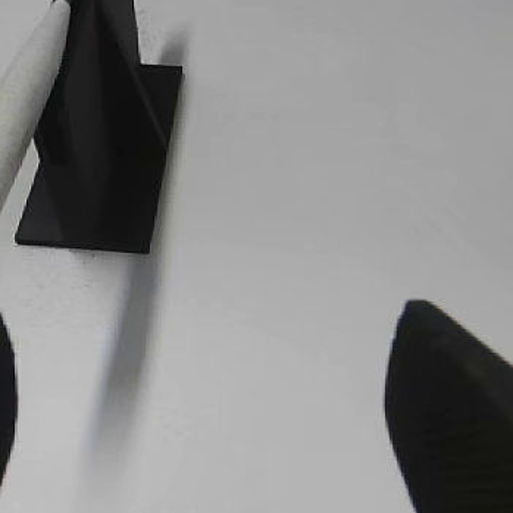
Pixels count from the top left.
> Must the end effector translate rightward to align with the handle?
no
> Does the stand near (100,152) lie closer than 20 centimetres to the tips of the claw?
no
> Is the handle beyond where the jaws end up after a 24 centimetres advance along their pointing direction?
no
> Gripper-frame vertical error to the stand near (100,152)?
6.3 centimetres down
